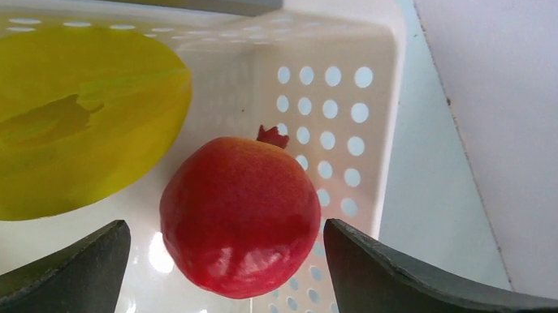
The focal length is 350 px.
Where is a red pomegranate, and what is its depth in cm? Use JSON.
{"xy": [240, 216], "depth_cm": 13.8}
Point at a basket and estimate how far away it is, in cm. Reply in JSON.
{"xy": [337, 95], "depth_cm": 16.0}
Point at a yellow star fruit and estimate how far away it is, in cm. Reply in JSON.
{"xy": [49, 120], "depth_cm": 10.3}
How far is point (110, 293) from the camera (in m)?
0.12
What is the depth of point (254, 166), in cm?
14.6
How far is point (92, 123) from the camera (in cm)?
10.9
